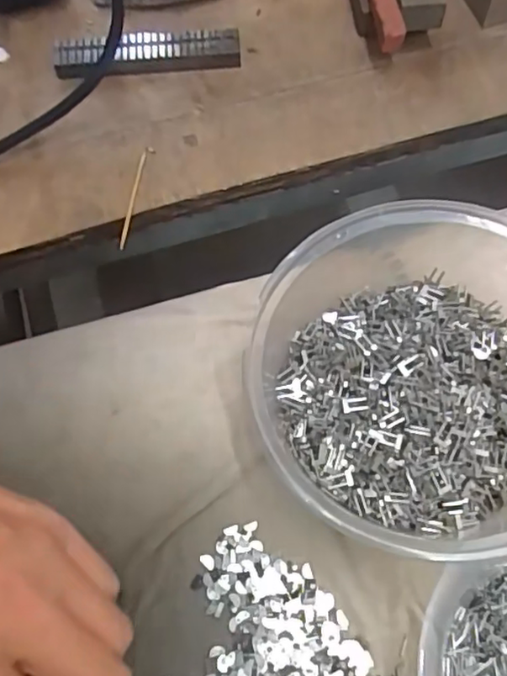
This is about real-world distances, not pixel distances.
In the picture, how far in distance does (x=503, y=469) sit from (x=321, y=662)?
107 mm

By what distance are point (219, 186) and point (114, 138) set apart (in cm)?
6.3

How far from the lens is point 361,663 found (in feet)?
0.786

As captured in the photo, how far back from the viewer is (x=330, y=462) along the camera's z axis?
9.21 inches

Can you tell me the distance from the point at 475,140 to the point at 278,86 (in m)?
0.111

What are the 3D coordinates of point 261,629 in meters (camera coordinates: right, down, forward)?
(0.004, 0.121, 0.247)

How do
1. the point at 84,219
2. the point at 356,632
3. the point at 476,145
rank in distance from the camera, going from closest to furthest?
1. the point at 356,632
2. the point at 84,219
3. the point at 476,145

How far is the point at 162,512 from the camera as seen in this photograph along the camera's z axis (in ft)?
0.890

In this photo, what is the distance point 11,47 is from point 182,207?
5.59 inches

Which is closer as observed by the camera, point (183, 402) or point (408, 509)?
point (408, 509)

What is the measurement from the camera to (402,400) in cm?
23.7

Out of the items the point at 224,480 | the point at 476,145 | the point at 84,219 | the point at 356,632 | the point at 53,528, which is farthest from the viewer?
the point at 476,145

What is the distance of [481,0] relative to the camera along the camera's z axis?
1.130 feet

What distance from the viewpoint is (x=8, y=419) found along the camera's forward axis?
0.296 metres

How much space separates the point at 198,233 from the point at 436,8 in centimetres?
17.2

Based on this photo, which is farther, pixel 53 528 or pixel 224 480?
pixel 224 480

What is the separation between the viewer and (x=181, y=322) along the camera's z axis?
0.316 metres

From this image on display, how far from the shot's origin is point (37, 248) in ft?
1.019

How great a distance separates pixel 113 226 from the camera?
1.028ft

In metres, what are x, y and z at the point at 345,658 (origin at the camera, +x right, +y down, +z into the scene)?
(0.037, 0.130, 0.240)

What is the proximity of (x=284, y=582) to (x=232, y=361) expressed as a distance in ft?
0.346

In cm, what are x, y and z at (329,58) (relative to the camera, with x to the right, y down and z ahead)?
(4.2, -15.1, 34.5)

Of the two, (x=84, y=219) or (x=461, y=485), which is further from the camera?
(x=84, y=219)
